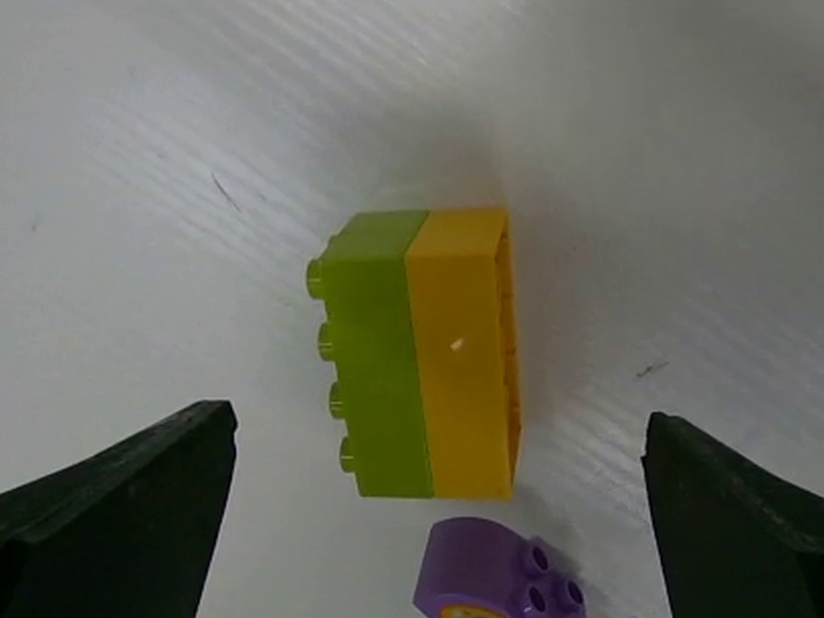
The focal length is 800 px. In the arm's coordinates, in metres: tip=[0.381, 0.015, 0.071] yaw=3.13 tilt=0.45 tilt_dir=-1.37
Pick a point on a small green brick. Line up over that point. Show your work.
Small green brick: at (356, 277)
Going straight down, the gripper lands at: (453, 355)
Offset right in the image ≈ -0.021 m
Offset up in the image ≈ 0.018 m
Image right, in the arm's axes = (cos(yaw), sin(yaw)) = (cos(3.13), sin(3.13)) = (-1.000, 0.012)
Image up, in the arm's axes = (-sin(yaw), cos(yaw)) = (-0.012, -1.000)
Move = offset right × image right + offset up × image up = -0.021 × (-1.000, 0.012) + 0.018 × (-0.012, -1.000) = (0.021, -0.018) m
Target = tip + move = (0.381, 0.015) + (0.021, -0.018) = (0.402, -0.003) m
Distance to move = √(0.021² + (-0.018)²) = 0.028 m
Lined up to begin with (within 0.02 m)? 0.028 ≥ 0.02, so no
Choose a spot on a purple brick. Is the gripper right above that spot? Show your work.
Purple brick: at (495, 590)
Going straight down, the gripper lands at: (453, 355)
Offset right in the image ≈ 0.010 m
Offset up in the image ≈ -0.073 m
Image right, in the arm's axes = (cos(yaw), sin(yaw)) = (cos(3.13), sin(3.13)) = (-1.000, 0.012)
Image up, in the arm's axes = (-sin(yaw), cos(yaw)) = (-0.012, -1.000)
Move = offset right × image right + offset up × image up = 0.010 × (-1.000, 0.012) + (-0.073) × (-0.012, -1.000) = (-0.009, 0.073) m
Target = tip + move = (0.381, 0.015) + (-0.009, 0.073) = (0.372, 0.088) m
Distance to move = √((-0.009)² + 0.073²) = 0.074 m
Lined up (within 0.02 m)? 0.074 ≥ 0.02, so no
